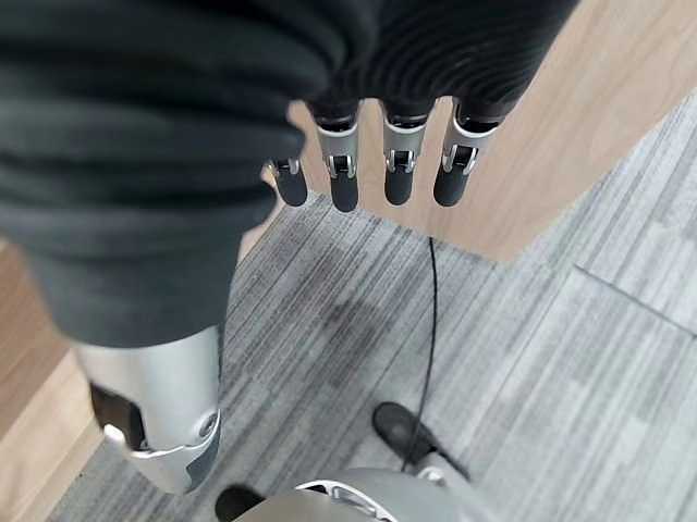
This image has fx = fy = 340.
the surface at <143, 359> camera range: 2.4 inches
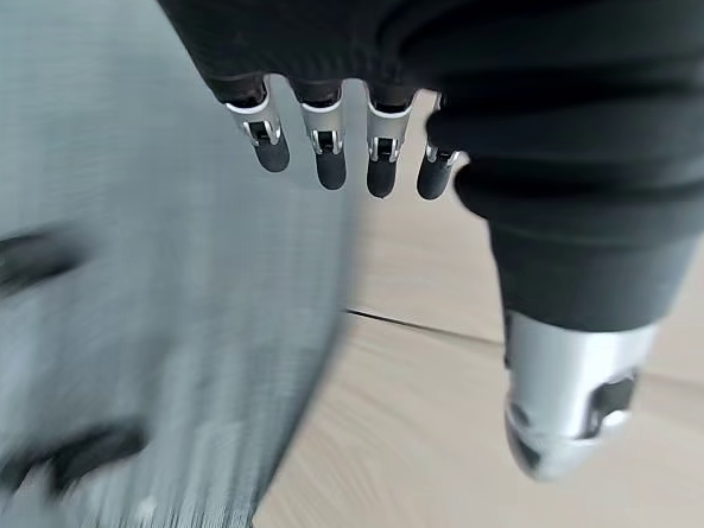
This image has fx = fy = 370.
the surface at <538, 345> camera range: 2.7 inches
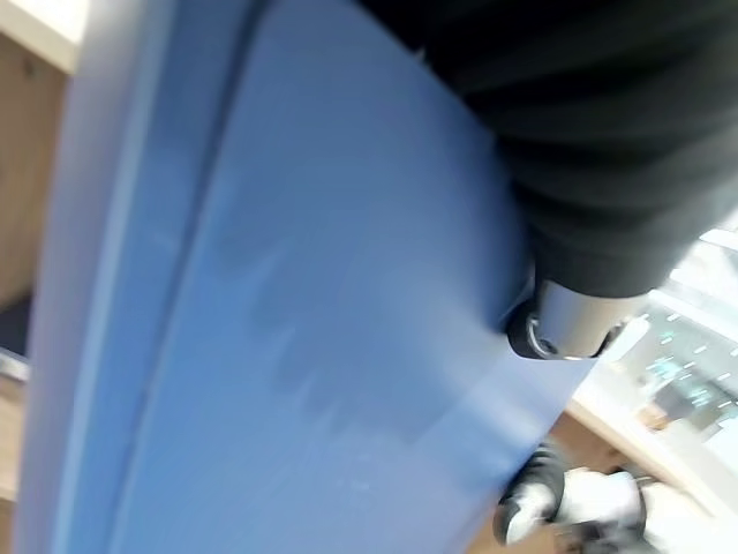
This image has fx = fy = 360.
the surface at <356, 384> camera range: 3.5 inches
